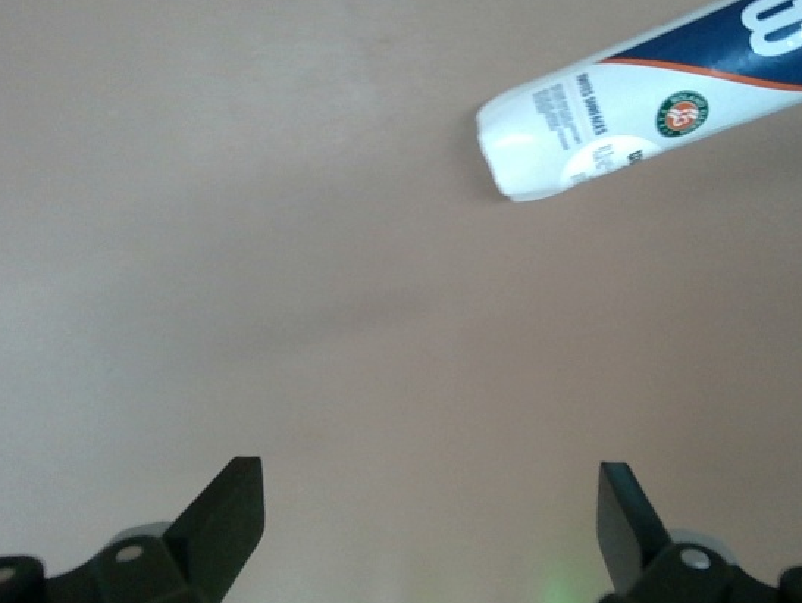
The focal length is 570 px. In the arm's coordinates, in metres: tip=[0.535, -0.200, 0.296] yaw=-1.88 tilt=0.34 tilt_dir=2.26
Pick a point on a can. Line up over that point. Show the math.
Can: at (777, 44)
Spot straight below the gripper: (525, 218)
Offset right in the image: about 0.140 m
Offset up in the image: about 0.121 m
Image right, in the arm's axes = (cos(yaw), sin(yaw)) = (cos(-1.88), sin(-1.88)) = (-0.304, -0.953)
Image up, in the arm's axes = (-sin(yaw), cos(yaw)) = (0.953, -0.304)
Move = offset right * image right + offset up * image up = 0.140 * (-0.304, -0.953) + 0.121 * (0.953, -0.304) = (0.073, -0.170) m
Goal = tip + move = (0.535, -0.200) + (0.073, -0.170) = (0.608, -0.370) m
Length of the move = sqrt(0.073^2 + (-0.170)^2) = 0.185 m
Lined up before moving (within 0.02 m)? 0.185 >= 0.02, so no
